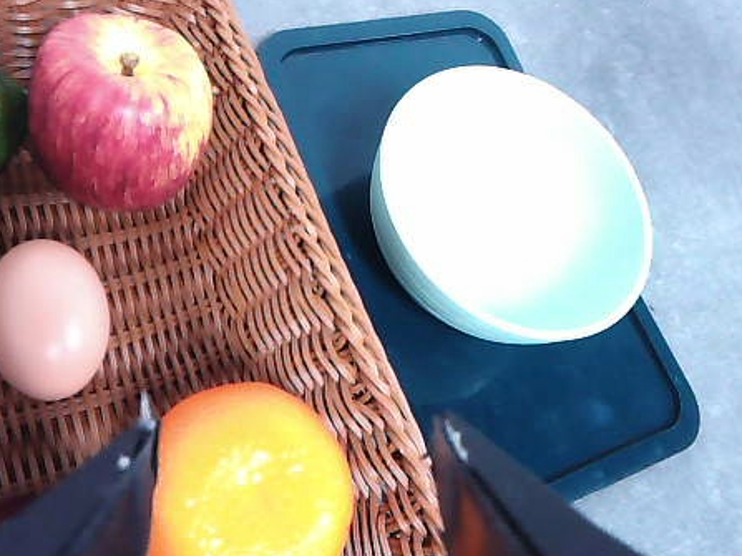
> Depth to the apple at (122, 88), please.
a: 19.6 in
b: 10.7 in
b
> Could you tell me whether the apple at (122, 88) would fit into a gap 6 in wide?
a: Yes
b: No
a
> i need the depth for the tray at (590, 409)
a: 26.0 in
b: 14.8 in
b
